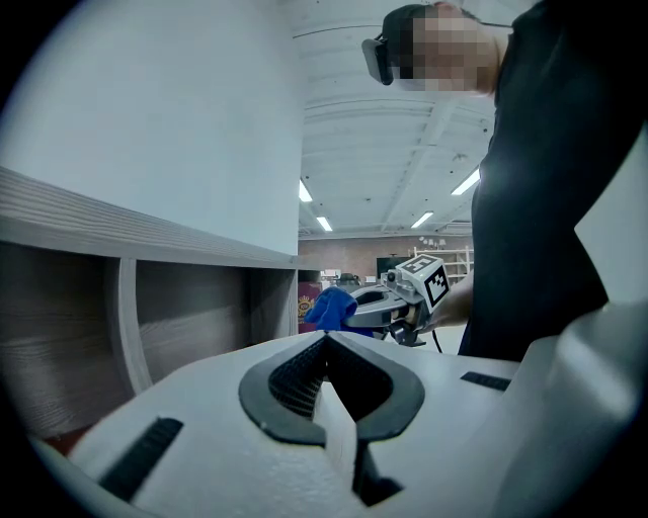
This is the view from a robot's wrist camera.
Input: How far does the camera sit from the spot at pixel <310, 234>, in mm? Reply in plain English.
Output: 4051 mm from the camera.
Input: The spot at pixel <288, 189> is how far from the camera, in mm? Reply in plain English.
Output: Looks like 654 mm.
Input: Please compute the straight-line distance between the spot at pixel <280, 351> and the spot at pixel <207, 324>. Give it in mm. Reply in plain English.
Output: ~262 mm
